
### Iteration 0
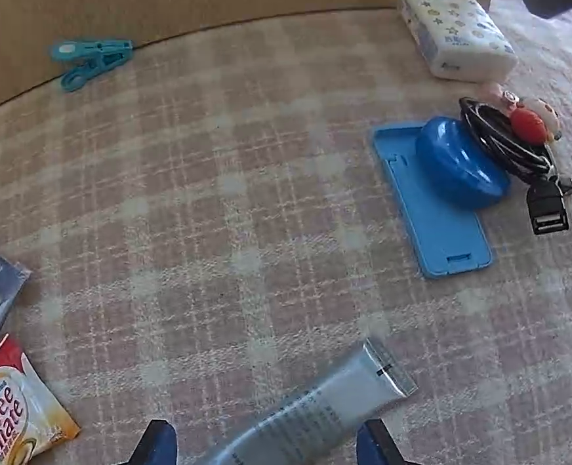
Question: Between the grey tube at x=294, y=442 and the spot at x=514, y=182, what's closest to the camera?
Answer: the grey tube at x=294, y=442

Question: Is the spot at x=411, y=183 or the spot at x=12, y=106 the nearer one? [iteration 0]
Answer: the spot at x=411, y=183


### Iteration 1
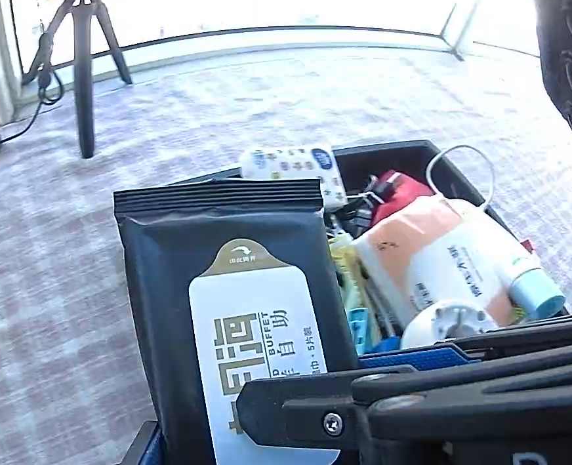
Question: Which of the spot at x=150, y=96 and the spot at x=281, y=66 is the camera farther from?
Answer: the spot at x=281, y=66

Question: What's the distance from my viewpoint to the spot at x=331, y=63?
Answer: 55.2 centimetres

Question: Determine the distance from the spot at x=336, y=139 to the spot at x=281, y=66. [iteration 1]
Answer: 16.6 centimetres

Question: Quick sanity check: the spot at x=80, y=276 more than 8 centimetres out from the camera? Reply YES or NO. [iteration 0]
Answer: YES

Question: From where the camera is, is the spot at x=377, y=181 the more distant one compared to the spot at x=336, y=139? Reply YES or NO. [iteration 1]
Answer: NO

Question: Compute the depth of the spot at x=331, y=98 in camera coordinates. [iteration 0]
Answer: 18.5 centimetres

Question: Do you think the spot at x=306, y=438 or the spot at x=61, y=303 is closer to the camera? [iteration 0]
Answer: the spot at x=306, y=438

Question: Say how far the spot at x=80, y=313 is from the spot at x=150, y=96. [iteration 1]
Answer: 26.9 centimetres

